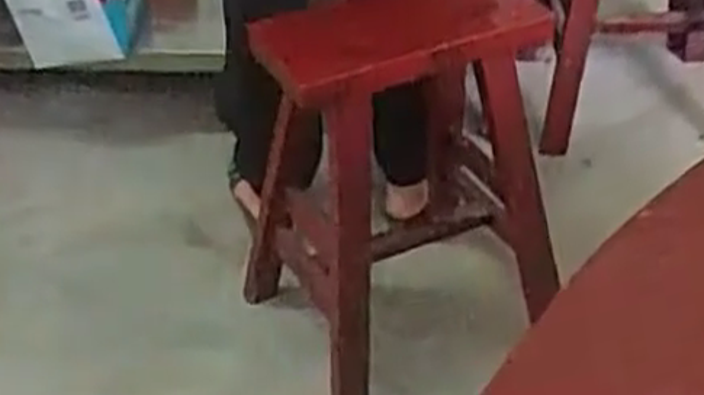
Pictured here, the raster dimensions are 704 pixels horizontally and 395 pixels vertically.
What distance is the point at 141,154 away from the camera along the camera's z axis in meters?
1.935

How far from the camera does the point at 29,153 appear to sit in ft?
6.528

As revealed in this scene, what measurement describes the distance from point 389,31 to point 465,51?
0.105 metres

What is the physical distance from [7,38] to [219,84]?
0.378 metres

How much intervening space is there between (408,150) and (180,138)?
0.573 metres

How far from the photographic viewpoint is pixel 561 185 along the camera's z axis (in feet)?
6.442

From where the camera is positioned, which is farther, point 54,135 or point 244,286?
point 54,135

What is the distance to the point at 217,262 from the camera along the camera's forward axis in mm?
1765

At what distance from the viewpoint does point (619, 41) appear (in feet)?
6.282

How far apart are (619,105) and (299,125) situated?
2.709 ft

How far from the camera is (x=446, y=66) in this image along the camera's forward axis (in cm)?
128.0

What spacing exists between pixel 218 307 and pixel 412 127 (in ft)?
1.554

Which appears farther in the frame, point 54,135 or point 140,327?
point 54,135

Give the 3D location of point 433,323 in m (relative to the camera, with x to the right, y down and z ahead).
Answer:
(0.121, 0.187, 1.577)

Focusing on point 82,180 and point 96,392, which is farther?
point 82,180

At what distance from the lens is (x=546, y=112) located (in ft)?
6.475

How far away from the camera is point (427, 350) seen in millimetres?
1553

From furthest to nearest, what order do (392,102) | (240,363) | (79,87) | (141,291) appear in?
(79,87) → (141,291) → (240,363) → (392,102)

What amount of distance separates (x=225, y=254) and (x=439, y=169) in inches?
17.15

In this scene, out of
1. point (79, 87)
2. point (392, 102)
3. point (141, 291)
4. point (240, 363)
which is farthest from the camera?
point (79, 87)

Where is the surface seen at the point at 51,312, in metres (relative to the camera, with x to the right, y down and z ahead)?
(-0.513, 0.197, 1.839)

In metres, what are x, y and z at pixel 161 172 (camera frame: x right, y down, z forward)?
(-0.339, -0.046, 1.910)

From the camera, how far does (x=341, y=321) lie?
4.925ft
